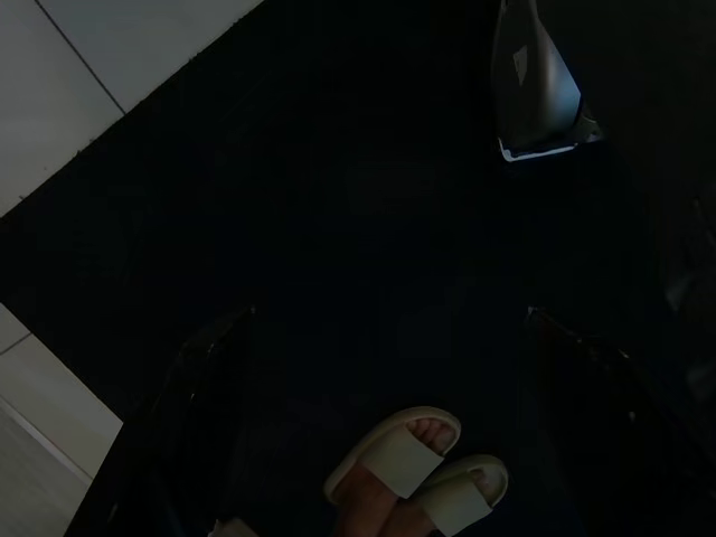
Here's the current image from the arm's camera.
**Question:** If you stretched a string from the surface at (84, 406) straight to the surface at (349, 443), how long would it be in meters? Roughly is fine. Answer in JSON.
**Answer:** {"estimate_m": 0.34}

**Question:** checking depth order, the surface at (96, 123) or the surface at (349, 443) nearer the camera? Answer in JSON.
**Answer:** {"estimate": "surface at (96, 123)"}

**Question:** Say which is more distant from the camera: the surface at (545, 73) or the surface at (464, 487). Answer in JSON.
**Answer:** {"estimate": "surface at (464, 487)"}

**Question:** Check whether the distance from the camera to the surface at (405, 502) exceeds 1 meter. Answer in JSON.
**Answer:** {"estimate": false}

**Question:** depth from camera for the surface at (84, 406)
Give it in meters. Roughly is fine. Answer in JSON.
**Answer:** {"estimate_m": 0.56}

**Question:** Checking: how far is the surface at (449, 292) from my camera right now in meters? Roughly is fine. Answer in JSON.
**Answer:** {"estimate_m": 0.52}

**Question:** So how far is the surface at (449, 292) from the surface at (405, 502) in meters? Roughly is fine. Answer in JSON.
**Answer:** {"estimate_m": 0.29}

